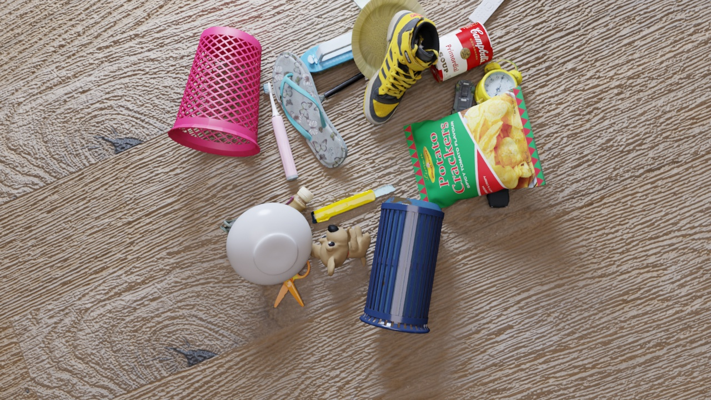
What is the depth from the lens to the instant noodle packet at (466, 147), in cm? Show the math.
Edge pixels: (412, 163), (533, 133)
Physical size across the line of sight: about 25.2 cm
Size in the image = sqrt((533 - 412)^2 + (163 - 133)^2) = 125 px
Focal length: about 510 px
Depth = focal length * physical size / size in the image = 510 * 25.2 / 125 = 102.8 cm
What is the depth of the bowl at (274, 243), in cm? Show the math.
Edge pixels: (225, 243), (312, 243)
Physical size across the line of sight: about 17.2 cm
Size in the image = 312 - 225 = 87 px
Depth = focal length * physical size / size in the image = 510 * 17.2 / 87 = 100.8 cm
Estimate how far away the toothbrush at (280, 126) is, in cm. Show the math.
Edge pixels: (267, 83), (293, 180)
Physical size across the line of sight: about 21.9 cm
Size in the image = sqrt((293 - 267)^2 + (180 - 83)^2) = 100 px
Depth = focal length * physical size / size in the image = 510 * 21.9 / 100 = 111.7 cm
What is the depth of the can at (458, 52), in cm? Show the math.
Edge pixels: (430, 68), (490, 42)
Physical size across the line of sight: about 13.6 cm
Size in the image = sqrt((490 - 430)^2 + (68 - 42)^2) = 65 px
Depth = focal length * physical size / size in the image = 510 * 13.6 / 65 = 106.7 cm
